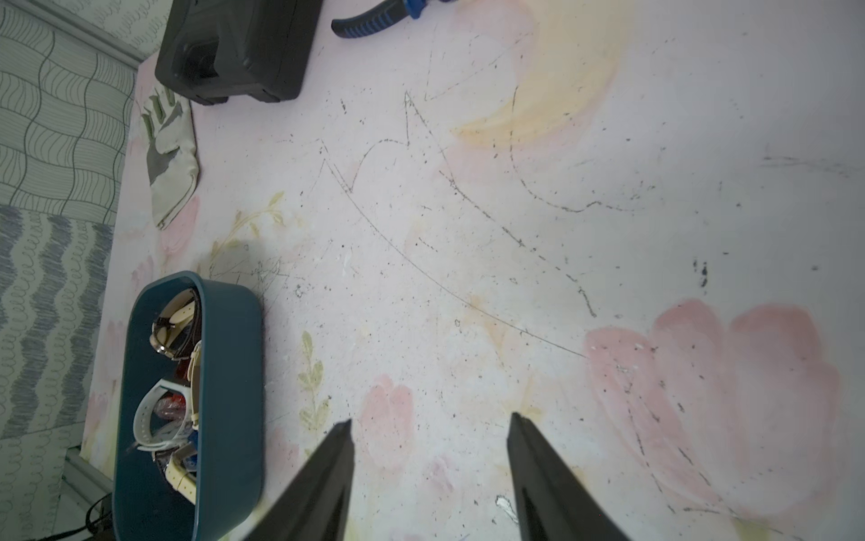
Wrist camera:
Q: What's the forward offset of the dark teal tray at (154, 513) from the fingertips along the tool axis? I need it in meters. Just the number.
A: 0.108
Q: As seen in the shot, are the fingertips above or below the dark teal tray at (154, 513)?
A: above
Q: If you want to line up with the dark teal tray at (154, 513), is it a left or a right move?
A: left
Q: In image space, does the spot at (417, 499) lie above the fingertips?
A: no
